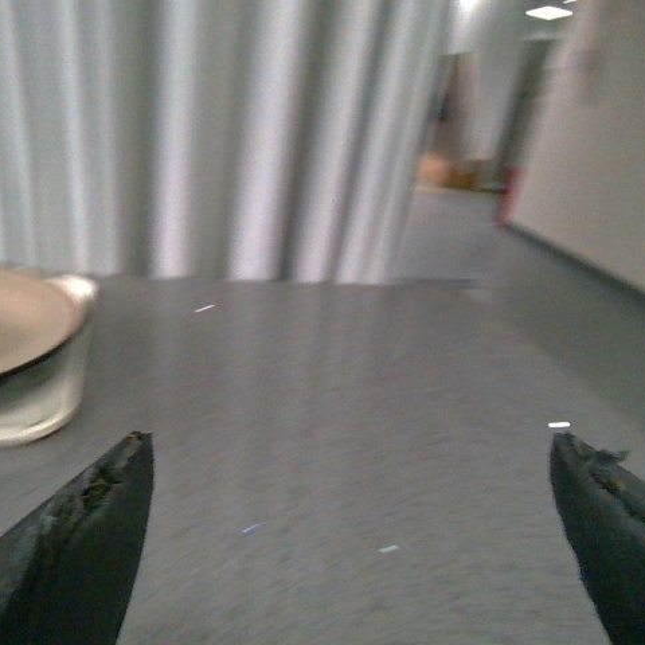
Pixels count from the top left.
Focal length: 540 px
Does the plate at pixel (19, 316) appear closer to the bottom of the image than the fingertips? No
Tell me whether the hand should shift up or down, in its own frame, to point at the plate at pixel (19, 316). Down
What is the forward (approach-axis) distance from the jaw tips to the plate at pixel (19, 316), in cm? Around 32cm
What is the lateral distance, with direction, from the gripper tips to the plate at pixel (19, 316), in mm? 246mm to the left
